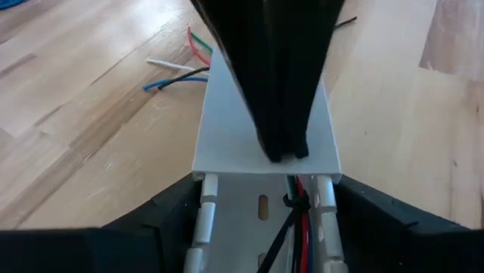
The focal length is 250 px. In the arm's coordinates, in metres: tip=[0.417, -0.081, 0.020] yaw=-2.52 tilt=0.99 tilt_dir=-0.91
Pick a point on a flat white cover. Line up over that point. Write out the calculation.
Flat white cover: at (234, 131)
Going straight down, the gripper lands at: (266, 180)
Gap right in the image: about -0.012 m
Gap up in the image: about 0.010 m
Image right, in the arm's axes = (cos(yaw), sin(yaw)) = (cos(-2.52), sin(-2.52)) = (-0.813, -0.582)
Image up, in the arm's axes = (-sin(yaw), cos(yaw)) = (0.582, -0.813)
Move = gap right * image right + gap up * image up = -0.012 * (-0.813, -0.582) + 0.010 * (0.582, -0.813) = (0.016, -0.001) m
Goal = tip + move = (0.417, -0.081) + (0.016, -0.001) = (0.433, -0.082) m
Distance to move = sqrt(0.016^2 + (-0.001)^2) = 0.016 m
Already lined up (within 0.02 m)? 0.016 < 0.02, so yes
